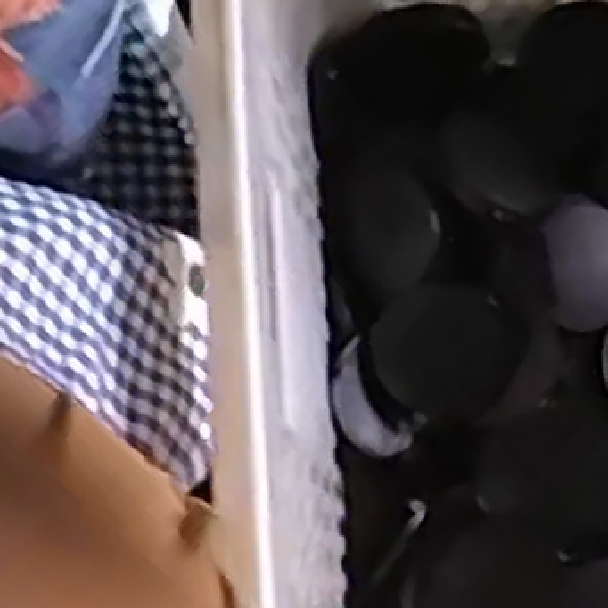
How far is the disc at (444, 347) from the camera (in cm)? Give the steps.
Edge pixels: (366, 348), (522, 348)
Real size ≈ 7.3 cm
Size in the image = 522 − 366 = 156 px
Focal length ≈ 1310 px
Distance from the camera = focal length × real size / size in the image = 1310 × 7.3 / 156 = 61.3 cm
